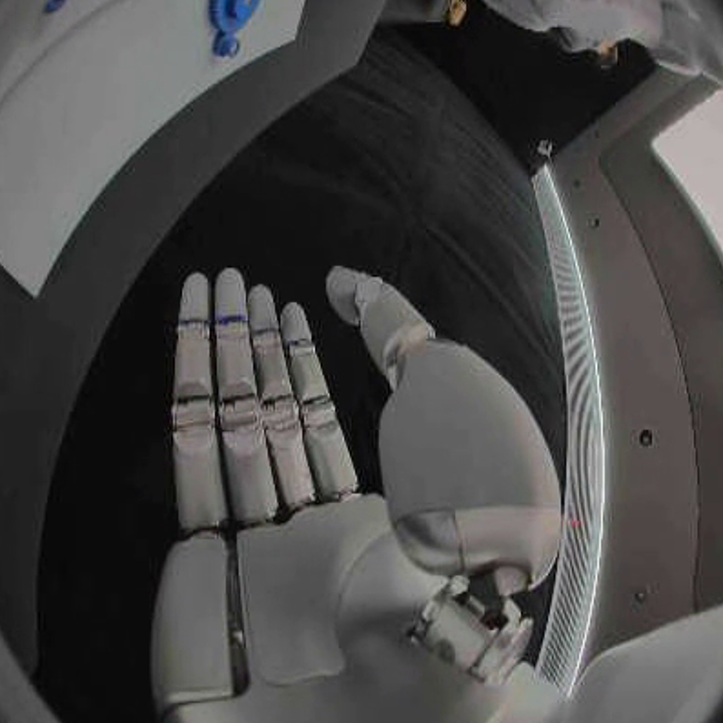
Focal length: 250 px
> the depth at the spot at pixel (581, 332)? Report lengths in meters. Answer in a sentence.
The estimated depth of the spot at pixel (581, 332) from the camera is 1.43 m.
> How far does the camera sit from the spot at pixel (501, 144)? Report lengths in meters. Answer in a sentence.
The spot at pixel (501, 144) lies at roughly 2.03 m from the camera.
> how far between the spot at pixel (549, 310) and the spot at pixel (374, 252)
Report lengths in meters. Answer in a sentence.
The spot at pixel (549, 310) and the spot at pixel (374, 252) are 1.54 m apart.
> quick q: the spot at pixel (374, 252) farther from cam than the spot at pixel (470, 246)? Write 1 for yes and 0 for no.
0
